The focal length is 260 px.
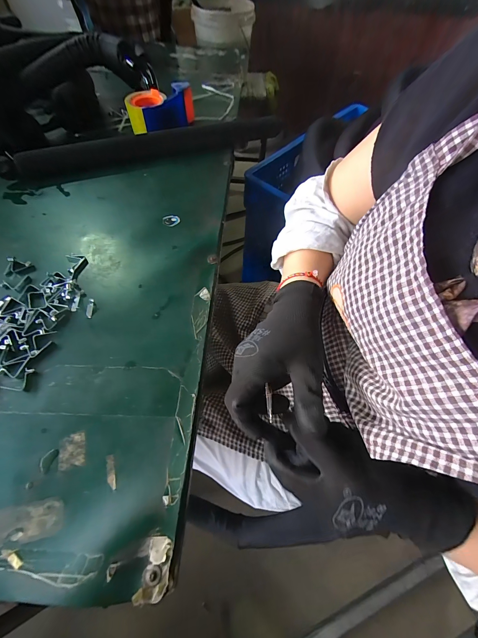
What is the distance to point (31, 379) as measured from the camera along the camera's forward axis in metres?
0.32

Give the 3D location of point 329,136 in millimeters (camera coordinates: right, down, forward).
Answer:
(295, -592, 846)

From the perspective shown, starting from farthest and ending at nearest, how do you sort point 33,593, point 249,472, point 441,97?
point 249,472, point 33,593, point 441,97

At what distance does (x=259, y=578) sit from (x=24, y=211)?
3.715 feet

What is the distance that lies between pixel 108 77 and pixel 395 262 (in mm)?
1046

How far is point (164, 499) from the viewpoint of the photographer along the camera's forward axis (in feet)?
0.84

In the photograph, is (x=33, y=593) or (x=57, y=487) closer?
(x=33, y=593)

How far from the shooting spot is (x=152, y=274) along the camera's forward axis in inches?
16.26

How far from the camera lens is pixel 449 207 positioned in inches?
7.13

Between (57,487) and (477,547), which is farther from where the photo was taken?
(57,487)

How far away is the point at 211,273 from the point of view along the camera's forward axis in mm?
422

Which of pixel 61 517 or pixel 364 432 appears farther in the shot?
pixel 61 517

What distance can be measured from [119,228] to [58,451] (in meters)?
0.35

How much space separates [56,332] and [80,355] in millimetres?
51

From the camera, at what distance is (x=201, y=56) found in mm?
912

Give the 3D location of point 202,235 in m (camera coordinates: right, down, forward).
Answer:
(-0.064, -0.145, 0.455)

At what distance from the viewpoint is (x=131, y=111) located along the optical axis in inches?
23.38

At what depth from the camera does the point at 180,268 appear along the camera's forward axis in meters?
0.42

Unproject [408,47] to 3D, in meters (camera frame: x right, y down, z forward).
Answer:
(0.808, -1.297, 1.248)

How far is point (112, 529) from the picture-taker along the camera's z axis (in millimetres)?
245

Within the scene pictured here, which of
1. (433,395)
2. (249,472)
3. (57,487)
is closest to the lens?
(433,395)

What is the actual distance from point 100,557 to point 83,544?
23 millimetres

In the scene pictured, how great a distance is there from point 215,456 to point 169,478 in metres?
0.15
